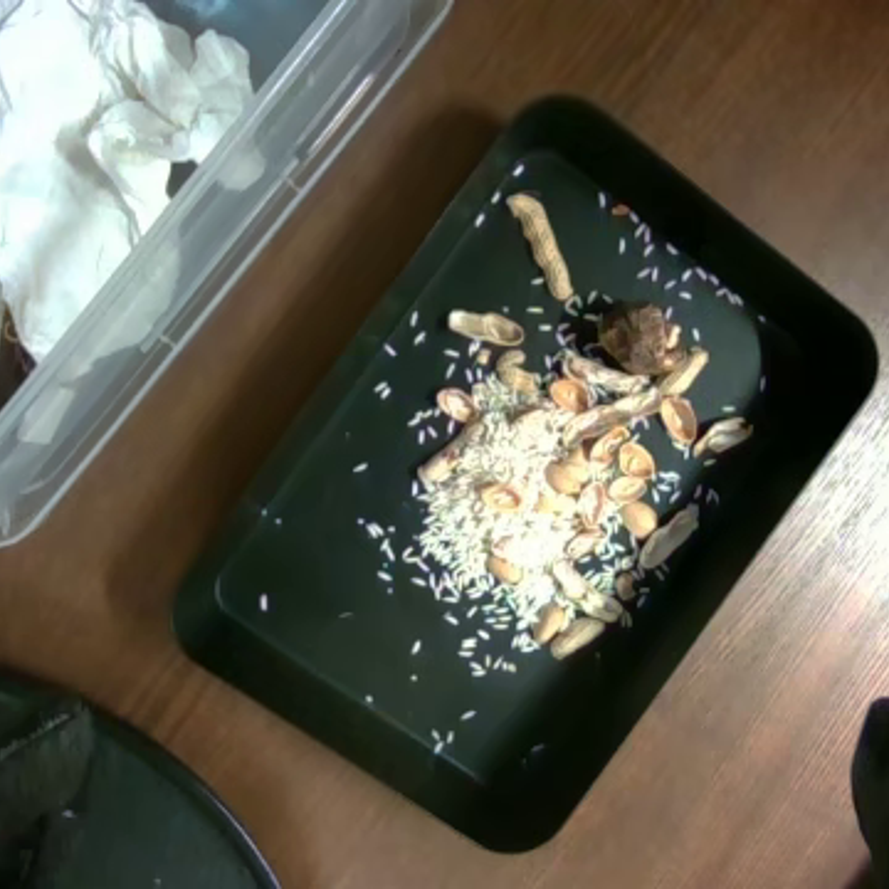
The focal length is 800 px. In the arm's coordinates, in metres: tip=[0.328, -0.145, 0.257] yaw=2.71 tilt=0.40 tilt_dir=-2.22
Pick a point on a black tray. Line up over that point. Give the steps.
Black tray: at (302, 628)
Where the gripper would land: (414, 500)
Gap right in the picture ~ -0.050 m
Gap up in the picture ~ -0.057 m
Picture right, in the arm's axes = (cos(yaw), sin(yaw)) = (cos(2.71), sin(2.71)) = (-0.908, 0.418)
Picture up, in the arm's axes = (-sin(yaw), cos(yaw)) = (-0.418, -0.908)
Move = gap right * picture right + gap up * picture up = -0.050 * (-0.908, 0.418) + (-0.057) * (-0.418, -0.908) = (0.069, 0.031) m
Goal = tip + move = (0.328, -0.145) + (0.069, 0.031) = (0.397, -0.114) m
Length of the move = sqrt(0.069**2 + 0.031**2) = 0.076 m
Lined up before the move (within 0.02 m)? 0.076 >= 0.02, so no
